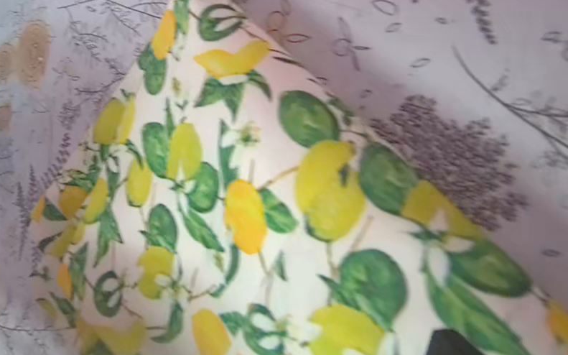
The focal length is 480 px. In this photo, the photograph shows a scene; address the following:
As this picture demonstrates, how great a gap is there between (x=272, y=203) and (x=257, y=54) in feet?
0.175

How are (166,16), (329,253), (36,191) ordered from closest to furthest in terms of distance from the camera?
(329,253) → (166,16) → (36,191)

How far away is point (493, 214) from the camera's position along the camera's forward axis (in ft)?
0.560

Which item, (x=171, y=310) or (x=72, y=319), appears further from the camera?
(x=72, y=319)

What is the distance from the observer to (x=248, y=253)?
0.181 m

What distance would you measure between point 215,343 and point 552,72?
14.5cm

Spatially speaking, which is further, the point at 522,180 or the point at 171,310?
the point at 171,310

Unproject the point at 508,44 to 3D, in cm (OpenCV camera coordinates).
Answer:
(6.9, -4.1, 16.4)

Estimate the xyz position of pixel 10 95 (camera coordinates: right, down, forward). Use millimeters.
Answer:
(-200, -55, 319)

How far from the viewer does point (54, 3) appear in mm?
289

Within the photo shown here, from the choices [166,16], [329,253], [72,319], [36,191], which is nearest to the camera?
[329,253]

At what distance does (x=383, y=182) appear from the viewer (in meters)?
0.156

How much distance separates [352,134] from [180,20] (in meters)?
0.090

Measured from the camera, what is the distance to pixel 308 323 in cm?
16.8

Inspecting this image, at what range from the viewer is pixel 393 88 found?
0.598ft

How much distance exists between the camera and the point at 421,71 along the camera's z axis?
6.99 inches

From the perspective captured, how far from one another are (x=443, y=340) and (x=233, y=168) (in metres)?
0.096

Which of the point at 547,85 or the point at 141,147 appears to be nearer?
the point at 547,85

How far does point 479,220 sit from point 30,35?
291 mm

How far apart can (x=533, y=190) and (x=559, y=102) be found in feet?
0.084

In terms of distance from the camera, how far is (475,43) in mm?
169

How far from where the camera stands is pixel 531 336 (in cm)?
13.8

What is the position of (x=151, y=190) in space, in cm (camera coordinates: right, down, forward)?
(-6.1, 0.5, 21.7)
